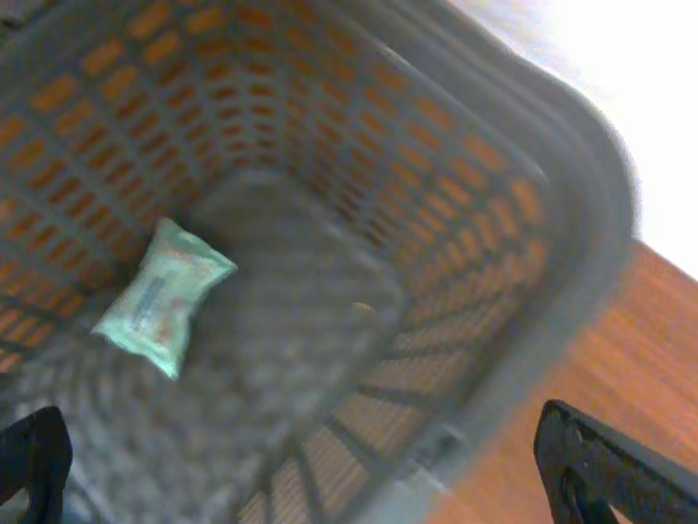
Prompt: Tell me the distance from the camera to the spot at (x=281, y=370).
[A] 419 mm
[B] 212 mm
[C] 828 mm
Response: [A]

Prompt: Can you tell if the spot at (x=245, y=405) is more than 220 mm away from the camera?
[A] No
[B] Yes
Response: [B]

Prompt: distance camera the spot at (x=277, y=42)
[A] 492 mm
[B] 315 mm
Response: [B]

Prompt: The spot at (x=333, y=398) is how far from the spot at (x=277, y=42)?
[A] 615 mm
[B] 288 mm
Response: [B]

Prompt: Say the depth of the spot at (x=64, y=473).
[A] 89 mm
[B] 43 mm
Response: [A]

Prompt: I need the actual distance from the spot at (x=245, y=405) to the spot at (x=402, y=347), not the on-screen one.
[A] 67 mm
[B] 146 mm
[C] 30 mm
Response: [B]

